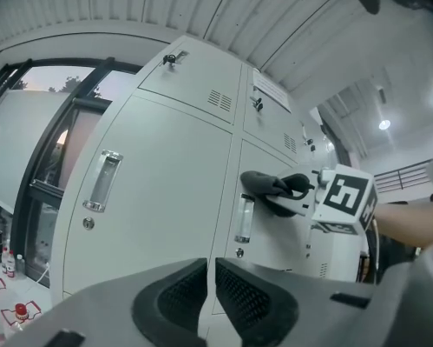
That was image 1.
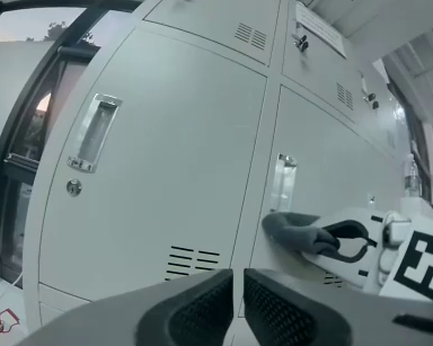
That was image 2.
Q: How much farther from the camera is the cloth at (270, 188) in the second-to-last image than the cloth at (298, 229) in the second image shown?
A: 5.4 cm.
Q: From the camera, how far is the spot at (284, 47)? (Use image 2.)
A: 33.1 cm.
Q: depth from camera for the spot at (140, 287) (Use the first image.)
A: 4.6 cm.
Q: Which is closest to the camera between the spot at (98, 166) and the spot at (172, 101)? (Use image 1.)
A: The spot at (98, 166).
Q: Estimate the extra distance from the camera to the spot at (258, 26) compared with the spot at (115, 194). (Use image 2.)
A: 12.5 cm.
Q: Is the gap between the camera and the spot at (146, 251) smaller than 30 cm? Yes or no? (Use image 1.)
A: Yes.
